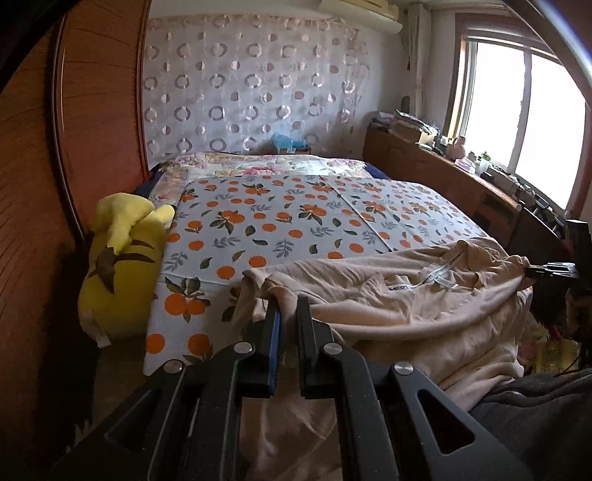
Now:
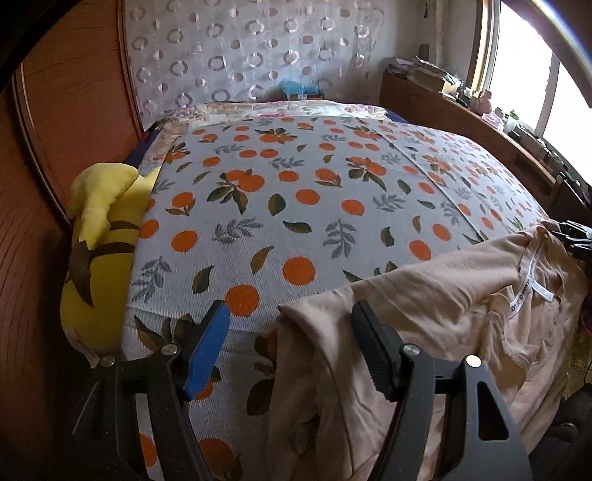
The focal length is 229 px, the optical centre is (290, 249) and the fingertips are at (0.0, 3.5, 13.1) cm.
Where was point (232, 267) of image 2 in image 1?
[222, 258]
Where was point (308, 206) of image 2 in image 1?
[268, 232]
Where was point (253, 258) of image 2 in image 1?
[234, 255]
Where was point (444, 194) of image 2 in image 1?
[369, 226]
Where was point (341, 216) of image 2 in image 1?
[286, 238]
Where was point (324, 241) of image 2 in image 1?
[273, 249]
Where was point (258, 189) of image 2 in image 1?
[240, 222]
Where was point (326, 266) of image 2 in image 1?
[272, 260]
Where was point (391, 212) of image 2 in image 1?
[320, 237]
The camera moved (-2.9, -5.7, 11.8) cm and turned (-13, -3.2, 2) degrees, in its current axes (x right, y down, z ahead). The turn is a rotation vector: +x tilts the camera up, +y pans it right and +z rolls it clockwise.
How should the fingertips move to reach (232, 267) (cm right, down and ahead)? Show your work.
Match in image 1: (222, 258)
Lens distortion: small
Corrected for the turn = (222, 258) rotated by (13, 3.2, -2) degrees = (234, 208)
Shift in y = 208 - 267 = -59 px
Pixels from centre = 208 - 249 = -41 px
Depth = (focal length * move down - pixels from centre * move ahead) / shift = (229 * (-5.7) - (-41) * 11.8) / (-59) = (-1305.3 - (-483.8)) / (-59) = -821.5 / (-59) = 13.9 cm
Right of the camera ~ -3.7 cm
Down from the camera ~ 1.2 cm
From the fingertips = (right, down, depth) - fingertips = (-3.7, 1.2, 13.9) - (0.0, 3.5, 13.1) = (-3.7, -2.3, 0.8) cm
Between the fingers? no
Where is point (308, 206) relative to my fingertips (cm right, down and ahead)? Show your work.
Match in image 1: (268, 232)
Lens distortion: small
Corrected for the turn = (268, 232) rotated by (13, 3.2, -2) degrees = (279, 179)
Shift in x = 279 - 308 = -29 px
Pixels from centre = 279 - 290 = -11 px
Depth = (focal length * move right - pixels from centre * move ahead) / shift = (229 * (-2.9) - (-11) * 11.8) / (-29) = (-664.1 - (-129.8)) / (-29) = -534.3 / (-29) = 18.4 cm
Right of the camera = (x - centre x) * depth / focal length = (308 - 290) * 18.4 / 229 = 1.4 cm
Down from the camera = (y - centre y) * depth / focal length = (206 - 249) * 18.4 / 229 = -3.5 cm
From the fingertips = (right, down, depth) - fingertips = (1.4, -3.5, 18.4) - (0.0, 3.5, 13.1) = (1.4, -7.0, 5.3) cm
Between the fingers? no
